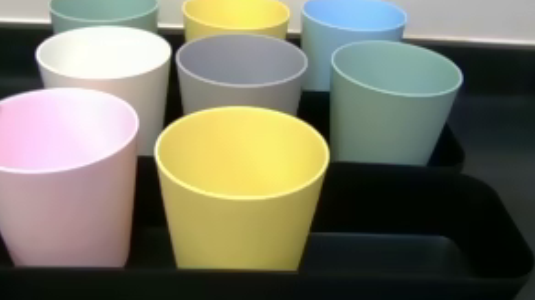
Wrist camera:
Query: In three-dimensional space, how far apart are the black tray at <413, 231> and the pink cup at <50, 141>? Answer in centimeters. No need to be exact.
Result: Close to 20 centimetres.
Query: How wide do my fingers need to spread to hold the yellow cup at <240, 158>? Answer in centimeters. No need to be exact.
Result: My estimate is 7 centimetres.
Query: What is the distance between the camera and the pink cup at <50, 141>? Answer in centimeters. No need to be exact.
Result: Looks like 28 centimetres.
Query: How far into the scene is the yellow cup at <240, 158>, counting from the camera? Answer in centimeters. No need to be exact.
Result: 29 centimetres from the camera.
